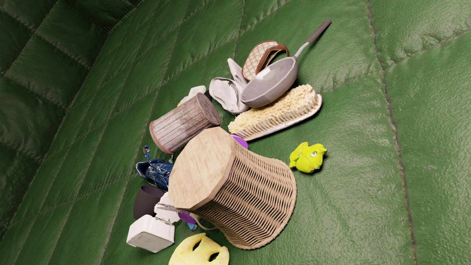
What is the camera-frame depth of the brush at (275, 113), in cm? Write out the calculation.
Edge pixels: (235, 134), (319, 94)
True size across the line of sight: about 24.4 cm
Apparent size = sqrt((319 - 235)^2 + (134 - 94)^2) = 93 px
Focal length: about 340 px
Depth = focal length * true size / apparent size = 340 * 24.4 / 93 = 89.2 cm
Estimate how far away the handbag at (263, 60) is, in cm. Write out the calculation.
Edge pixels: (241, 73), (286, 46)
True size across the line of sight: about 15.8 cm
Apparent size = sqrt((286 - 241)^2 + (73 - 46)^2) = 52 px
Depth = focal length * true size / apparent size = 340 * 15.8 / 52 = 103.3 cm
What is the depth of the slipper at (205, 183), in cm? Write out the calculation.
Edge pixels: (216, 127), (217, 227)
True size across the line of sight: about 27.6 cm
Apparent size = sqrt((217 - 216)^2 + (227 - 127)^2) = 100 px
Depth = focal length * true size / apparent size = 340 * 27.6 / 100 = 93.8 cm
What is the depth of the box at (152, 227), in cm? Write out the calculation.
Edge pixels: (127, 243), (171, 202)
True size across the line of sight: about 16.8 cm
Apparent size = sqrt((171 - 127)^2 + (243 - 202)^2) = 60 px
Depth = focal length * true size / apparent size = 340 * 16.8 / 60 = 95.2 cm
